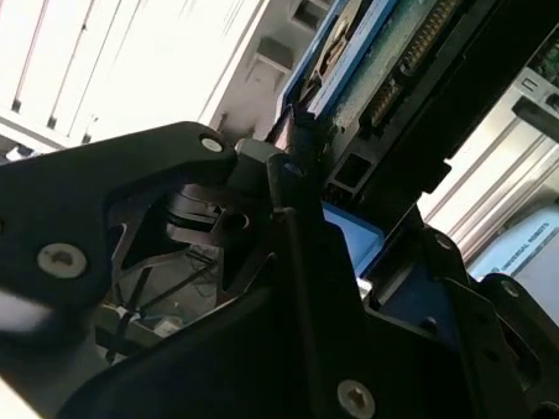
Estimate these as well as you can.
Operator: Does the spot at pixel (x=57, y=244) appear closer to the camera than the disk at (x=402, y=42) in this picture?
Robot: Yes
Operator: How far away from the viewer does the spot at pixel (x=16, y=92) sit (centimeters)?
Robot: Seen from the camera, the spot at pixel (x=16, y=92) lies at a depth of 54.5 centimeters.
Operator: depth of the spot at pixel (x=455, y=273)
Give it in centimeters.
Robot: Measured from the camera, the spot at pixel (x=455, y=273) is 11.6 centimeters away.
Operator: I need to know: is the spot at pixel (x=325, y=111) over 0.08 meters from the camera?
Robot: Yes
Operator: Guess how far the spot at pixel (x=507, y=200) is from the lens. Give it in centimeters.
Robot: Measured from the camera, the spot at pixel (x=507, y=200) is 58.3 centimeters away.
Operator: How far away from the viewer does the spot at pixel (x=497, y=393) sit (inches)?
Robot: In camera coordinates, the spot at pixel (x=497, y=393) has a depth of 3.0 inches.
